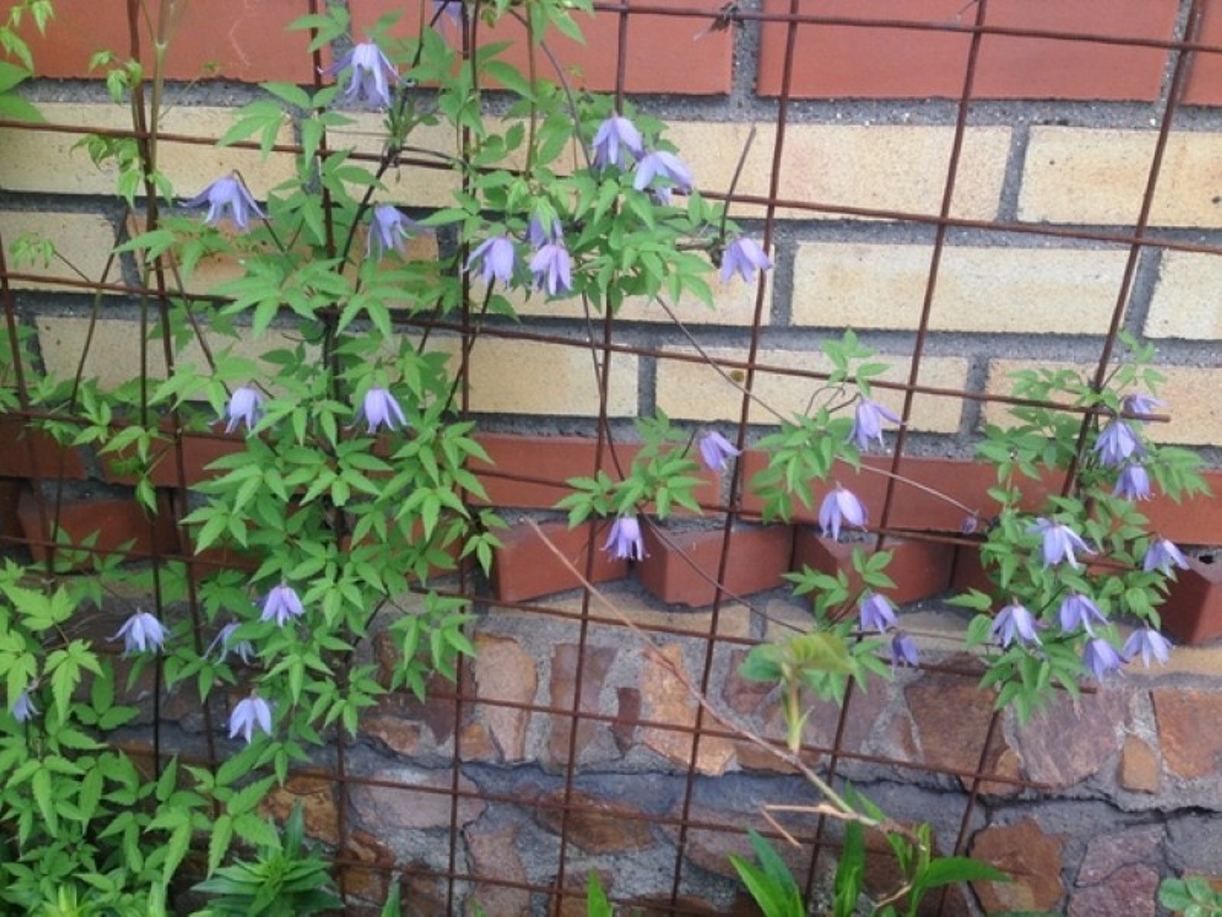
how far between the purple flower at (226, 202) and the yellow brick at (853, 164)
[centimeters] 44
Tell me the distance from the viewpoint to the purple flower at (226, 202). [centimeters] 123
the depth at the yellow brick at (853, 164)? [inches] 52
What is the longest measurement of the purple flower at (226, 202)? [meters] 0.06
